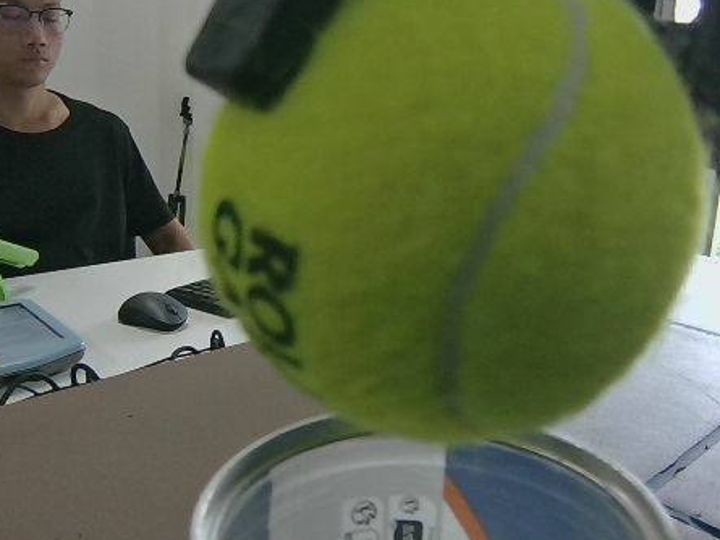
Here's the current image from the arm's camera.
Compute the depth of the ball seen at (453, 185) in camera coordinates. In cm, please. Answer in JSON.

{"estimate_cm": 8.1}

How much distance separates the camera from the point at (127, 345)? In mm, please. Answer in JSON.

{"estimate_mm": 1012}

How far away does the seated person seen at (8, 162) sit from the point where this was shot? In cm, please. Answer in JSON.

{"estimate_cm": 138.2}

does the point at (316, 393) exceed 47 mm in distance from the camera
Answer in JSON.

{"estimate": true}

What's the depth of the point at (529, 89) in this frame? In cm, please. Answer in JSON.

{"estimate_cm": 8.1}

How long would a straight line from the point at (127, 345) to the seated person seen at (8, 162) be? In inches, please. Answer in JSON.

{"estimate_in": 22.9}

